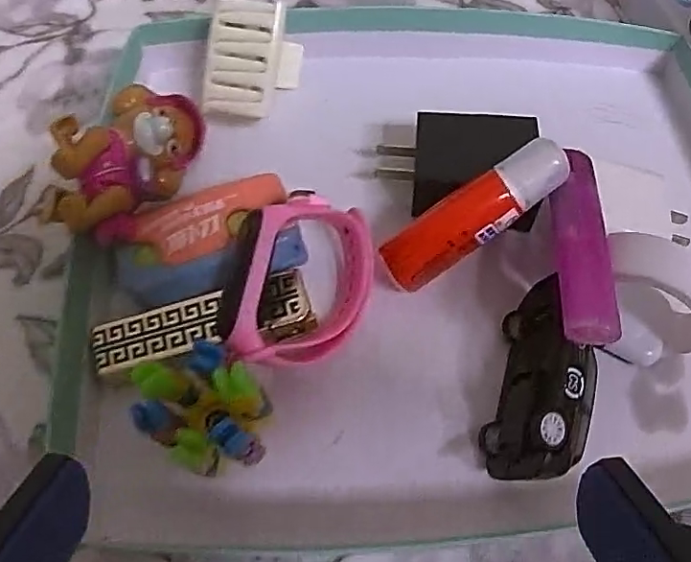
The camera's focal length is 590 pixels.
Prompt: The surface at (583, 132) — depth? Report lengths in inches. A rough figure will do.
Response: 11 inches

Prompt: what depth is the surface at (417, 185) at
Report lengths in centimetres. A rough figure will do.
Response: 22 centimetres

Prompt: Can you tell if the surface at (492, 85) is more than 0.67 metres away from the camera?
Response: Nope

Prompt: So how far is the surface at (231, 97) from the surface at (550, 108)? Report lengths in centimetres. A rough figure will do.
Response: 15 centimetres

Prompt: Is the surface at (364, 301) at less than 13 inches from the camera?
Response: Yep

